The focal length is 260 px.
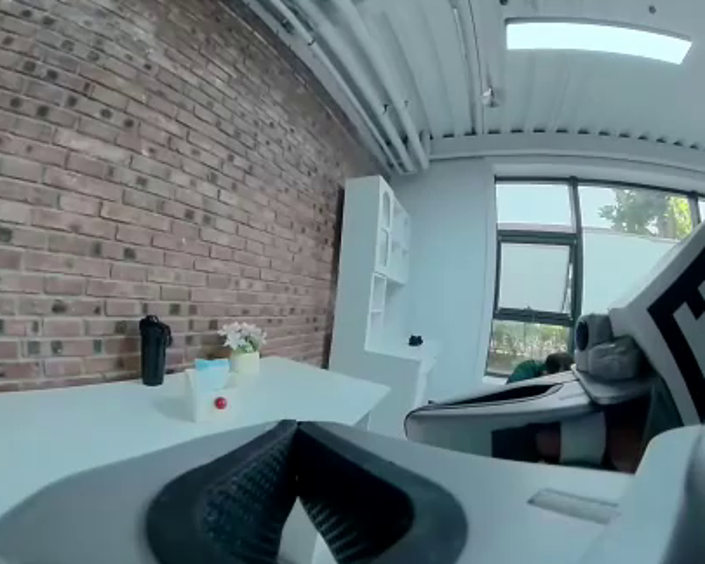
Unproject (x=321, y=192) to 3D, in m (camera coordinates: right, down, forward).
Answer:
(-0.183, -0.566, 1.607)

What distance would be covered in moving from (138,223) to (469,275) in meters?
2.62

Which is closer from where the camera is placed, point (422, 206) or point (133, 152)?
point (133, 152)

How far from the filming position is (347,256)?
1714 millimetres

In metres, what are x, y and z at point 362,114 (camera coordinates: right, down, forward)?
(0.124, -1.268, 1.847)

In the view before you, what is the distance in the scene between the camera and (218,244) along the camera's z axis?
921mm

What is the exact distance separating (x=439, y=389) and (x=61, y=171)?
2.97 m

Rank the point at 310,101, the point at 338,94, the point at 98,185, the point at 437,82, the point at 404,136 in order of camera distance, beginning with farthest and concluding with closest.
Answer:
the point at 404,136, the point at 437,82, the point at 338,94, the point at 310,101, the point at 98,185

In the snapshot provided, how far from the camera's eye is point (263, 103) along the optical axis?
109.2 cm

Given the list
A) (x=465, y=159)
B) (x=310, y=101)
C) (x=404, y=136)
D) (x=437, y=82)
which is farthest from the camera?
(x=465, y=159)

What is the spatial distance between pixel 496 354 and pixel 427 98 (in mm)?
2550

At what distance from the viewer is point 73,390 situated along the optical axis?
1.343 feet

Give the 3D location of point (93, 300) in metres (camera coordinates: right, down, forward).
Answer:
(-0.705, 0.042, 0.501)

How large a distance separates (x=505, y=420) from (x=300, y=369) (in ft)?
3.44

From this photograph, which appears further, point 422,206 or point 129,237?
point 422,206

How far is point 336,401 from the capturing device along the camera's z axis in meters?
0.79

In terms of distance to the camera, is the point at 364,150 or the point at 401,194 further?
the point at 401,194

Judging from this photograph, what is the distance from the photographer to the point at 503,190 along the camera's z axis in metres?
2.74

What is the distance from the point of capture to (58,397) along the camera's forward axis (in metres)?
0.35

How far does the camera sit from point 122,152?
548 millimetres

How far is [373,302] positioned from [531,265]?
6.649 feet

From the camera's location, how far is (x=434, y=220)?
2702 mm

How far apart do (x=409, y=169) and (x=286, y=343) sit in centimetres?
220.8
